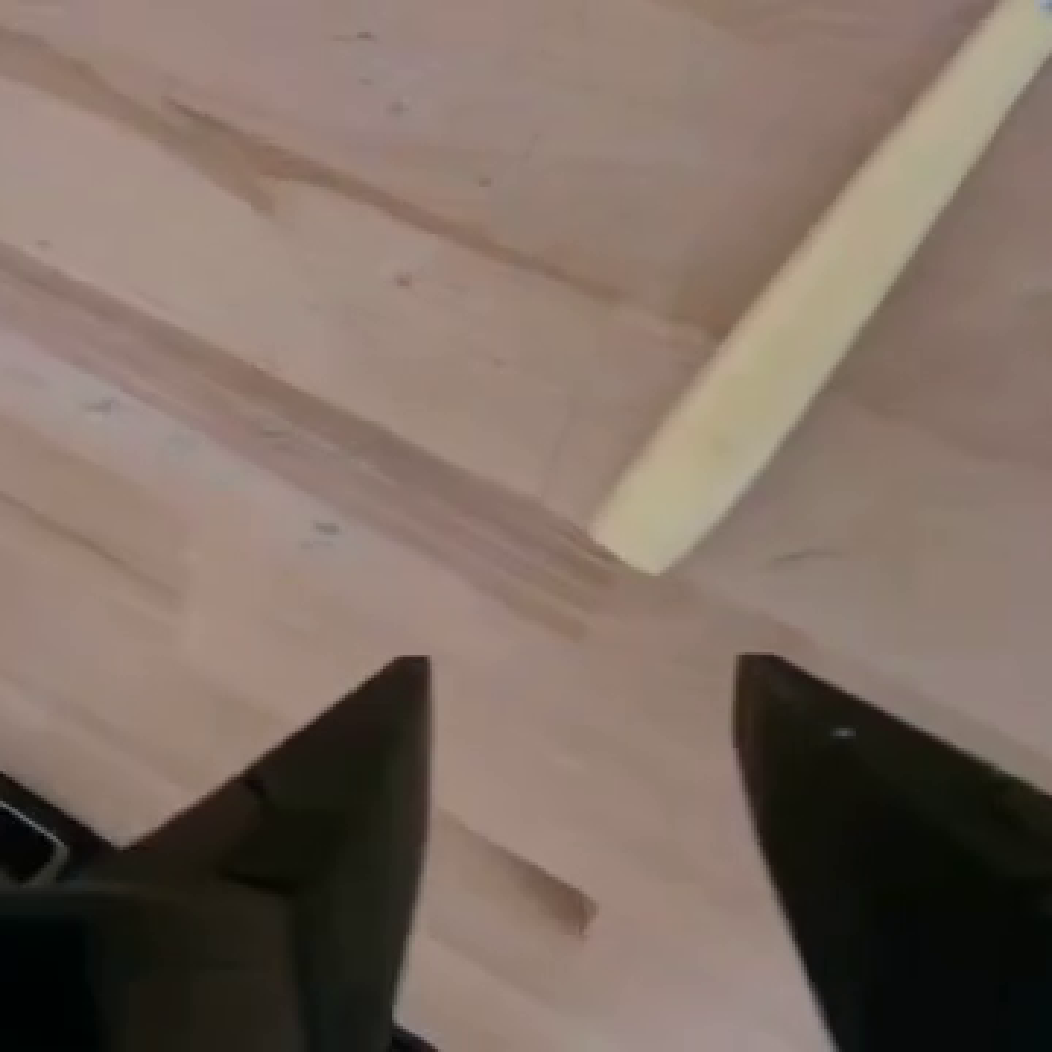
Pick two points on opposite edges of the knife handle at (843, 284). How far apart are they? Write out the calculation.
Physical span ≈ 1.6 cm
Edge pixels: (798, 249), (874, 308)
Apparent span = √((874 − 798)² + (308 − 249)²) = 96 px
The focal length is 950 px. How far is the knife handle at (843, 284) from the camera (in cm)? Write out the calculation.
Depth = focal length × physical span / apparent span = 950 × 1.6 / 96 = 15.8 cm
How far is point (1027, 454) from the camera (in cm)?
15.9
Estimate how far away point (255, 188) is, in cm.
19.6
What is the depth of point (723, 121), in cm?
15.7
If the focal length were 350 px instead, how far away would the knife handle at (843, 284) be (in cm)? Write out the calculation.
Depth = focal length × physical span / apparent span = 350 × 1.6 / 96 = 5.8 cm
